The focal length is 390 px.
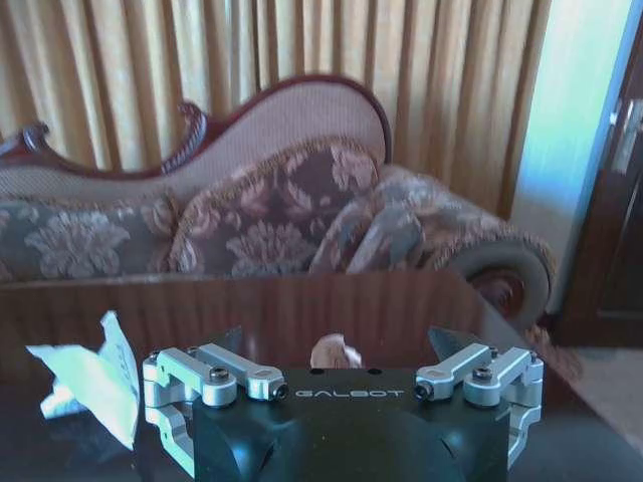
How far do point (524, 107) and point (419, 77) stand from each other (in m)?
0.642

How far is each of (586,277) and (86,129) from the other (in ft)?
7.859

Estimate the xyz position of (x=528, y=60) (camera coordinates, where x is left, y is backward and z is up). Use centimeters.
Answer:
(-115.7, -212.9, 100.1)

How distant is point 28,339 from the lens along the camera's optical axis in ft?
1.195

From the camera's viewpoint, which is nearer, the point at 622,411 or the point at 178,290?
the point at 178,290

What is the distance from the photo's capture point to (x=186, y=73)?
1.922 m

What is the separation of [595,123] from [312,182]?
1096 mm

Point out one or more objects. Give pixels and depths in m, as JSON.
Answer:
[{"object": "pale scrap", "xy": [337, 350], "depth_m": 0.275}]

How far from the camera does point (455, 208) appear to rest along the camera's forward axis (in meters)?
1.071

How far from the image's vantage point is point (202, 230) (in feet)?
4.421

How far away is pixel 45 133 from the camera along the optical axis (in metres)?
1.497

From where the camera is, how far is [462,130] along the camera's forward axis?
225.5 cm

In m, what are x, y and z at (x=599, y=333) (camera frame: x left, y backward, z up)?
(-1.196, -1.651, -0.384)

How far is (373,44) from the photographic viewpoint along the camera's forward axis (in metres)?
2.044

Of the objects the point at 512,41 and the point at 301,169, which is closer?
the point at 301,169

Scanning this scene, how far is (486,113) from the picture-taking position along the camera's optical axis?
7.380ft

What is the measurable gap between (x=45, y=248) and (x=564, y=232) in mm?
1981

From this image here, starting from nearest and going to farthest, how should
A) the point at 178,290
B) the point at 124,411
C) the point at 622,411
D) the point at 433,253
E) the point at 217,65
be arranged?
the point at 124,411 < the point at 178,290 < the point at 433,253 < the point at 622,411 < the point at 217,65
